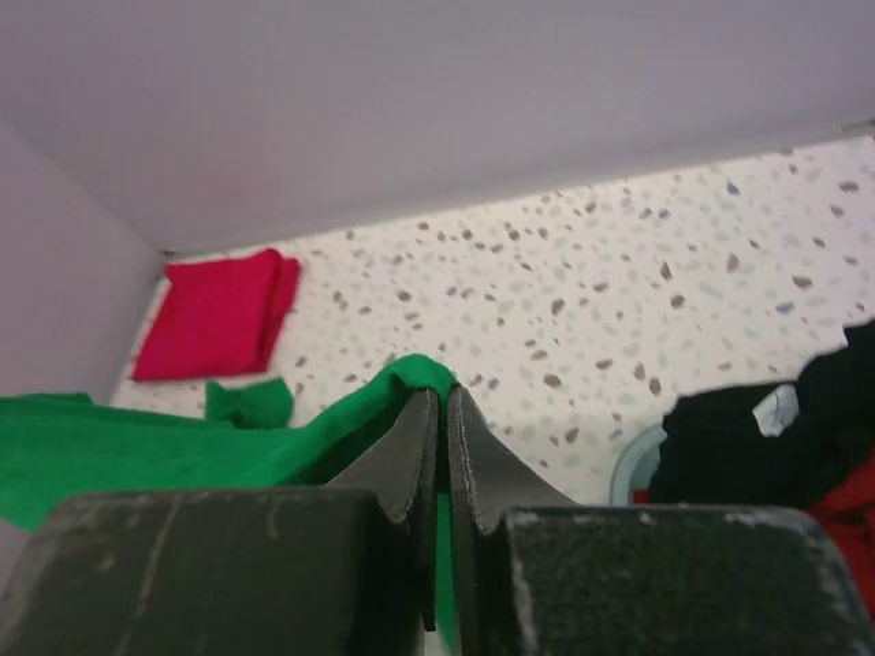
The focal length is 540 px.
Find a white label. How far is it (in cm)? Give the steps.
Location: (775, 410)
Edges: (765, 398), (790, 423)
Size in the image = sqrt((790 - 765)^2 + (423 - 398)^2) = 35 px
Real size ≈ 2.7 cm
Depth = focal length * real size / size in the image = 540 * 2.7 / 35 = 41.7 cm
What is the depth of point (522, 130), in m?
0.723
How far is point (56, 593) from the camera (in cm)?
3.0
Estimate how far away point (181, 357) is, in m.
0.811
